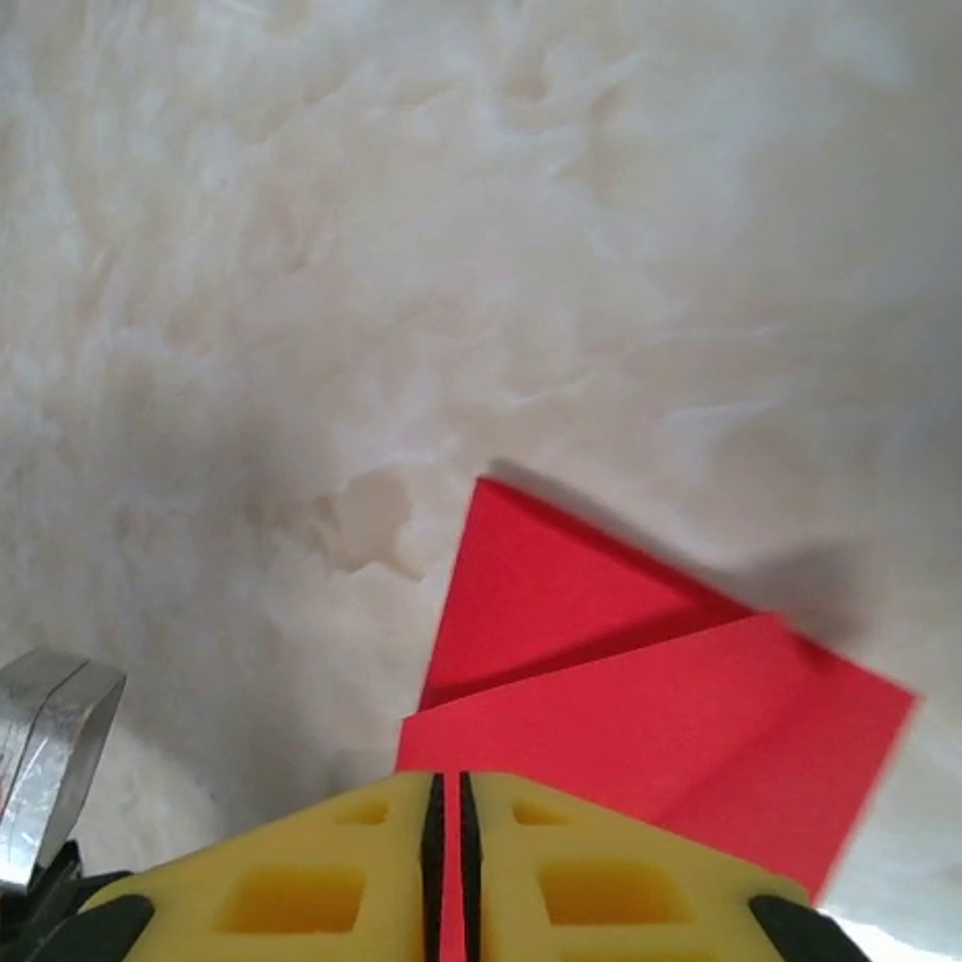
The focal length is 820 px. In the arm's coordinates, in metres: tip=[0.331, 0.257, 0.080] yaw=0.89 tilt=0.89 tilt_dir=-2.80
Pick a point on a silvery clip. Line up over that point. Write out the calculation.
Silvery clip: at (17, 766)
Going straight down, the gripper lands at: (731, 700)
Error right in the image ≈ -0.115 m
Error up in the image ≈ -0.021 m
Image right, in the arm's axes = (cos(yaw), sin(yaw)) = (cos(0.89), sin(0.89)) = (0.629, 0.777)
Image up, in the arm's axes = (-sin(yaw), cos(yaw)) = (-0.777, 0.629)
Move = error right × image right + error up × image up = -0.115 × (0.629, 0.777) + (-0.021) × (-0.777, 0.629) = (-0.056, -0.103) m
Goal = tip + move = (0.331, 0.257) + (-0.056, -0.103) = (0.275, 0.154) m
Distance to move = √((-0.056)² + (-0.103)²) = 0.117 m
Lined up before the move (within 0.02 m)? 0.117 ≥ 0.02, so no
